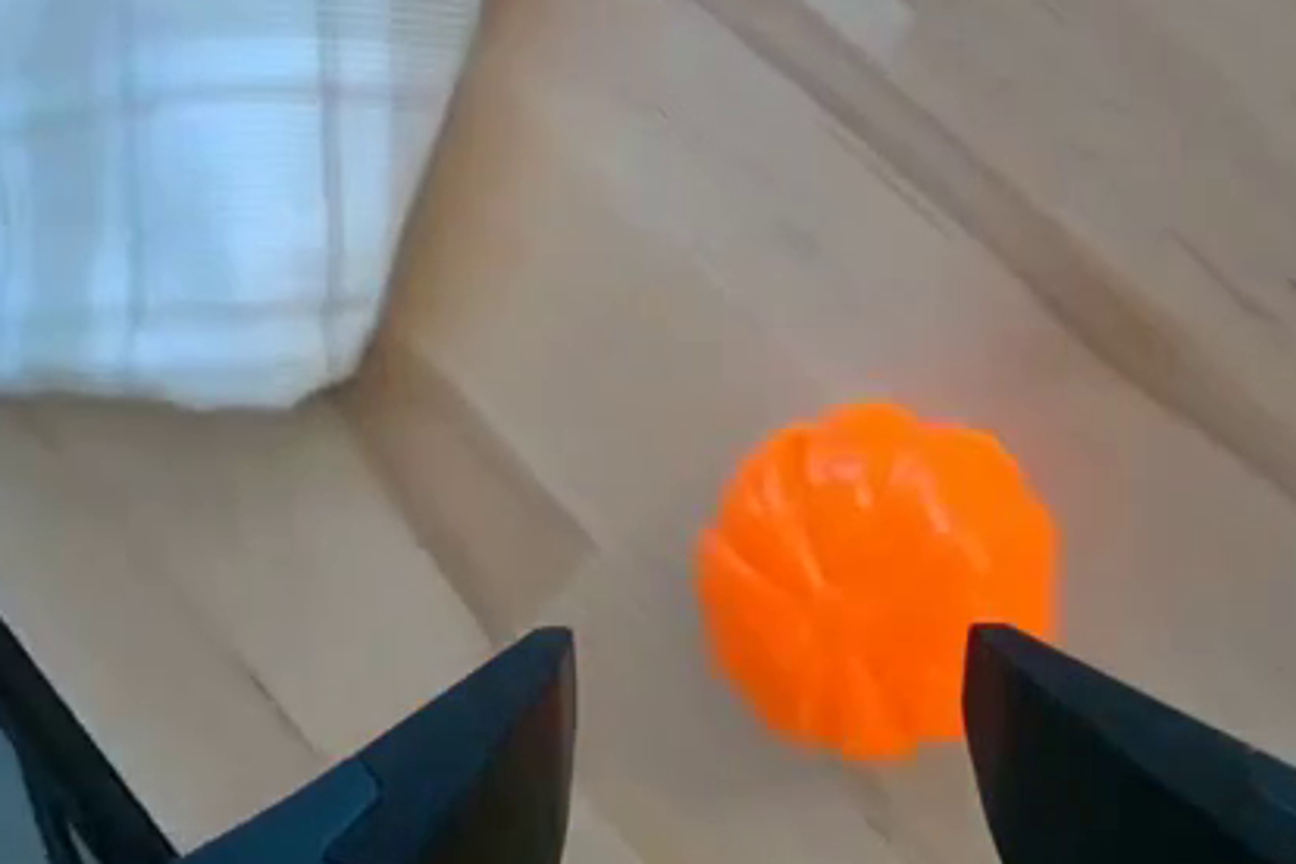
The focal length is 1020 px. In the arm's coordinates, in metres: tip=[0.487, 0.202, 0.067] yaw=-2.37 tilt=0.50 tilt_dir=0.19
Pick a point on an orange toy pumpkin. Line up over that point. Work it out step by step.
Orange toy pumpkin: pixel (878, 543)
Spot straight below the gripper: (859, 607)
Error right in the picture: about 0.002 m
Error up in the picture: about 0.009 m
Picture right, in the arm's axes = (cos(yaw), sin(yaw)) = (cos(-2.37), sin(-2.37)) = (-0.717, -0.697)
Picture up, in the arm's axes = (-sin(yaw), cos(yaw)) = (0.697, -0.717)
Move = error right * picture right + error up * picture up = 0.002 * (-0.717, -0.697) + 0.009 * (0.697, -0.717) = (0.005, -0.008) m
Target = tip + move = (0.487, 0.202) + (0.005, -0.008) = (0.492, 0.194) m
Distance to move = sqrt(0.005^2 + (-0.008)^2) = 0.009 m
Lined up to begin with (within 0.02 m)? 0.009 < 0.02, so yes
